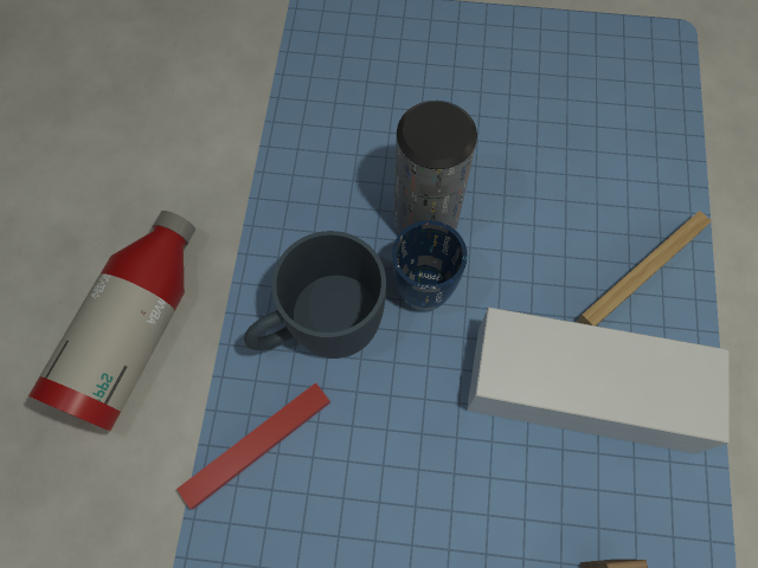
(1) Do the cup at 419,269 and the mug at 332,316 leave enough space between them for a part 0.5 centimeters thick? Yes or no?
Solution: Yes
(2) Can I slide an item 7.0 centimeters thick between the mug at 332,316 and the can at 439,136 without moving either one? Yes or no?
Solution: No
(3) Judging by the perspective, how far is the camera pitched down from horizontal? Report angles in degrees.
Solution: 68
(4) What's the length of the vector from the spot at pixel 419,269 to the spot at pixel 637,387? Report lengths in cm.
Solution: 18.6
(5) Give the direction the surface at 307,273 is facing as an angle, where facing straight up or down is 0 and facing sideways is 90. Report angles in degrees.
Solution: 84
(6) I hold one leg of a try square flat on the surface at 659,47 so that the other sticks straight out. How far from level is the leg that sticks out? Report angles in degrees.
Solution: 90
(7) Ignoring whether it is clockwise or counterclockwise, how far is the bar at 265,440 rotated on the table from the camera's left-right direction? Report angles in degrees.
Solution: 39
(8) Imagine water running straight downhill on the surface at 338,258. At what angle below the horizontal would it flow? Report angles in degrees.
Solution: 86
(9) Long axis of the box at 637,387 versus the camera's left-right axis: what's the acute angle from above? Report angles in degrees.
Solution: 11
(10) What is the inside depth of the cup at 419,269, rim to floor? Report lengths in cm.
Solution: 6.8
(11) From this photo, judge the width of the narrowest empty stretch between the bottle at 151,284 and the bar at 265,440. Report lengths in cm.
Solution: 6.2
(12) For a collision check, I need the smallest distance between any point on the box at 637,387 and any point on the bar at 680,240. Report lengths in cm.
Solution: 1.1
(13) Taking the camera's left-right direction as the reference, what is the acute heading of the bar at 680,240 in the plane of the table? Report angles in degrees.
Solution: 40
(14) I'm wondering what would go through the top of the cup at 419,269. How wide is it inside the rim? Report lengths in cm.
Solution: 4.7
